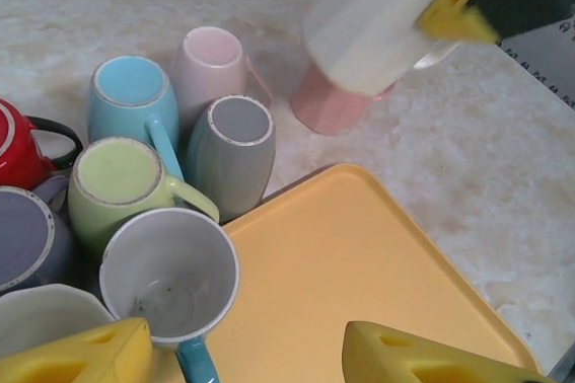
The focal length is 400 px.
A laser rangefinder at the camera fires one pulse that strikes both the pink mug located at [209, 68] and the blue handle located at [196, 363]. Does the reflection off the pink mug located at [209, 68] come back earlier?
no
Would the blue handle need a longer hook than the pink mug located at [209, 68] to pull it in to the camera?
no
